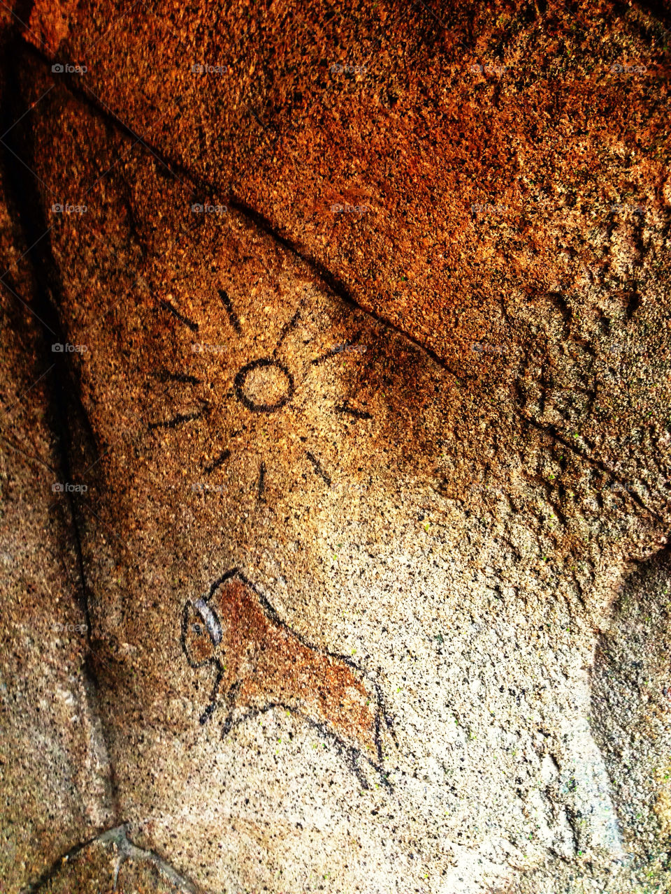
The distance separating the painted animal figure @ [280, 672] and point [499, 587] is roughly 29 cm.
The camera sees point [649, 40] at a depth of 72 cm.
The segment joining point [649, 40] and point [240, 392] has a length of 53 cm.
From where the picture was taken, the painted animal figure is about 98 cm away.
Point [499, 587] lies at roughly 90 cm from the camera.
